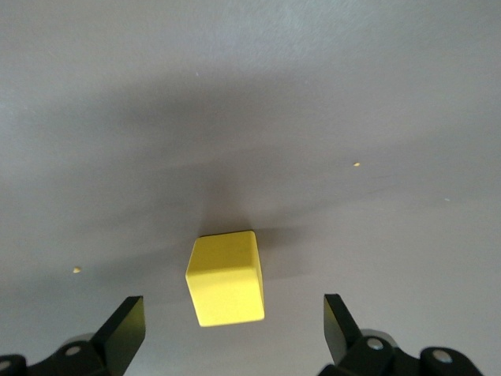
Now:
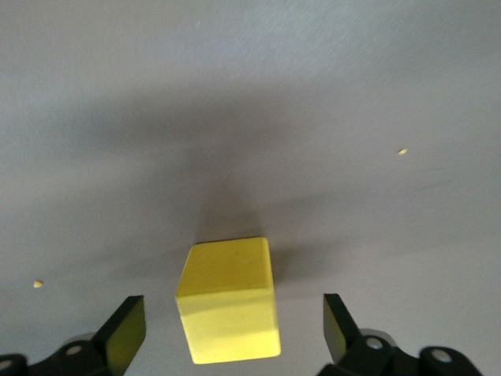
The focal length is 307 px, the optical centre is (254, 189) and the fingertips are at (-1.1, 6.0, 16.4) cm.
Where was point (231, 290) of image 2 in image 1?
[226, 271]
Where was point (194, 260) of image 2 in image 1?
[198, 249]
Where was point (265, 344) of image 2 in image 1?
[253, 310]
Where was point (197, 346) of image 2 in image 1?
[202, 312]
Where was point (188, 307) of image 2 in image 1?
[195, 284]
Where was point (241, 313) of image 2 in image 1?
[235, 287]
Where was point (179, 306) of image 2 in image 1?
[188, 283]
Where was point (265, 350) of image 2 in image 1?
[253, 315]
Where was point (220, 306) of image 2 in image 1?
[219, 282]
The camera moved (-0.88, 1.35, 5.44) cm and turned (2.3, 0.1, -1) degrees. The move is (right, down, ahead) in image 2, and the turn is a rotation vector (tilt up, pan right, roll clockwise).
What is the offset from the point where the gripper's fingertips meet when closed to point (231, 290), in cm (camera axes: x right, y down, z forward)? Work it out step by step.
In image 1: (226, 271)
Lens distortion: small
Corrected for the turn = (226, 271) rotated by (-2.3, -0.1, 1) degrees = (224, 284)
Disparity in x = 224 − 231 = -7 px, too small to triangulate
Depth by eye ≈ 15.5 cm
Right of the camera = (x − centre x) × depth / focal length = (231 − 254) × 15.5 / 307 = -1.2 cm
Down from the camera = (y − centre y) × depth / focal length = (290 − 189) × 15.5 / 307 = 5.1 cm
From the fingertips = (right, down, depth) − fingertips = (-1.2, 5.1, 15.5) − (-1.1, 6.0, 16.4) = (-0.1, -0.9, -0.9) cm
If I closed now, would that point be between the fingertips? yes
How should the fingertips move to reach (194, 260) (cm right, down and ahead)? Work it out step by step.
In image 1: (198, 249)
Lens distortion: small
Corrected for the turn = (198, 249) rotated by (-2.3, -0.1, 1) degrees = (196, 261)
Disparity in x = 196 − 194 = 2 px, too small to triangulate
Depth by eye ≈ 18.2 cm
Right of the camera = (x − centre x) × depth / focal length = (194 − 254) × 18.2 / 307 = -3.6 cm
Down from the camera = (y − centre y) × depth / focal length = (260 − 189) × 18.2 / 307 = 4.2 cm
From the fingertips = (right, down, depth) − fingertips = (-3.6, 4.2, 18.2) − (-1.1, 6.0, 16.4) = (-2.5, -1.8, 1.8) cm
If I closed now, would that point be between the fingertips? no
